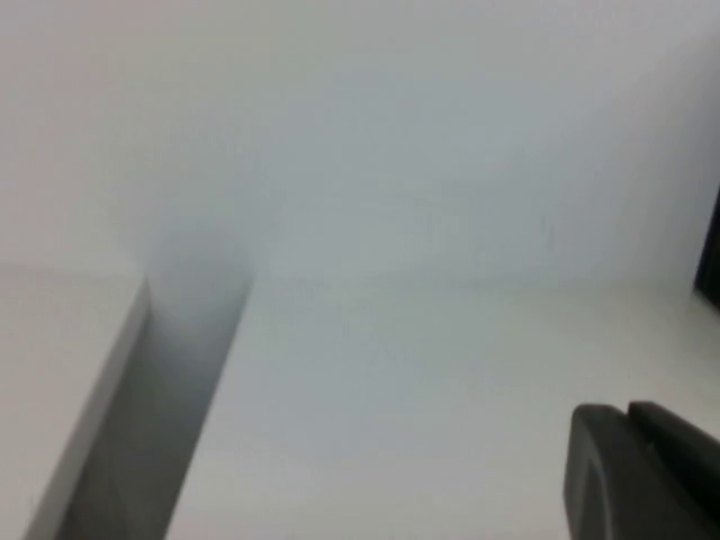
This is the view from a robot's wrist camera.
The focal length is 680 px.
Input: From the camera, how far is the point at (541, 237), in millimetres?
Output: 595 mm
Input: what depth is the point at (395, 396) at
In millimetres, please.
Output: 460 mm
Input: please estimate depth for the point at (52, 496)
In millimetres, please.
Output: 385 mm
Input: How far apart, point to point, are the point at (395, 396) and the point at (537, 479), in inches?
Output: 4.3 in
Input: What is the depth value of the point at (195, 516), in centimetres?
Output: 35.6 cm
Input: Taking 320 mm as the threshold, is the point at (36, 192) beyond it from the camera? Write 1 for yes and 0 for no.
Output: 1
